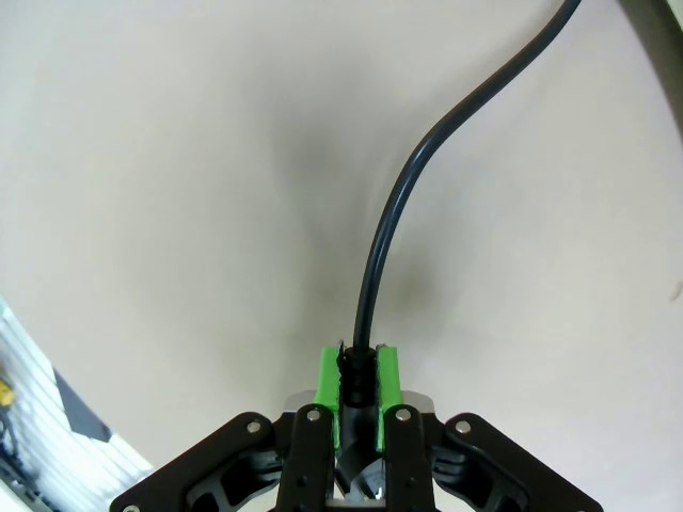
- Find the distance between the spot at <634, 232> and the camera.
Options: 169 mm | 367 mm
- 169 mm
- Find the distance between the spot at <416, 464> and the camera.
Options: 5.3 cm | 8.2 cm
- 8.2 cm
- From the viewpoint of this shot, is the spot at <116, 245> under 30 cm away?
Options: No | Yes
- Yes
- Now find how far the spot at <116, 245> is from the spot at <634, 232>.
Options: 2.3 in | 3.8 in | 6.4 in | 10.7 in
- 10.7 in
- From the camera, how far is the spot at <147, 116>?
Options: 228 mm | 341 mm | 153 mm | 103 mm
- 153 mm
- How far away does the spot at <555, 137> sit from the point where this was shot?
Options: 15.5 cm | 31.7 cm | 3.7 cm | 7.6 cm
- 15.5 cm
